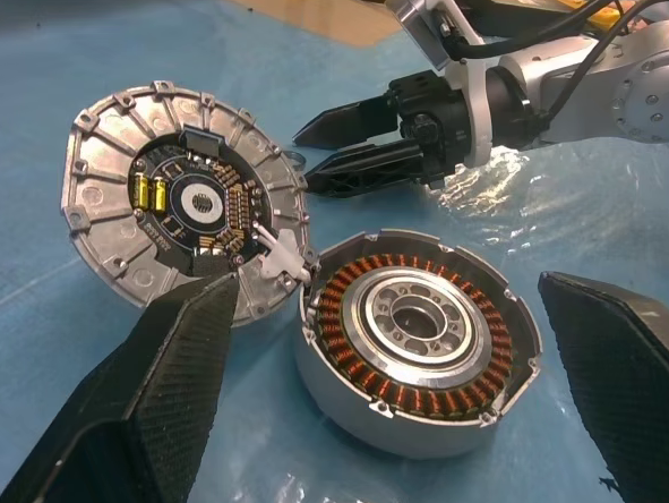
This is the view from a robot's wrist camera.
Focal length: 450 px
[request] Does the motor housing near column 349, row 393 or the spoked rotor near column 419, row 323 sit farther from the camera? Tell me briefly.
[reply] The spoked rotor is the more distant one.
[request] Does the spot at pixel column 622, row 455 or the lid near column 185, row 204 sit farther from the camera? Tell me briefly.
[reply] The lid near column 185, row 204 is the more distant one.
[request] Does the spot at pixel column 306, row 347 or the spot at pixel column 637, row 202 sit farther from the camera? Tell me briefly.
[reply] The spot at pixel column 637, row 202 is the more distant one.
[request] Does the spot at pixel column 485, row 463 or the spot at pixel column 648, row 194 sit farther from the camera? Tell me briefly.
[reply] The spot at pixel column 648, row 194 is the more distant one.
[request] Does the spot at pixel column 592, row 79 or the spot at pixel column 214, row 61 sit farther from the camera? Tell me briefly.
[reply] The spot at pixel column 214, row 61 is the more distant one.
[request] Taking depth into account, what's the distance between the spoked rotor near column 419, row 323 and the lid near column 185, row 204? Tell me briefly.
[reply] They're about 97mm apart.
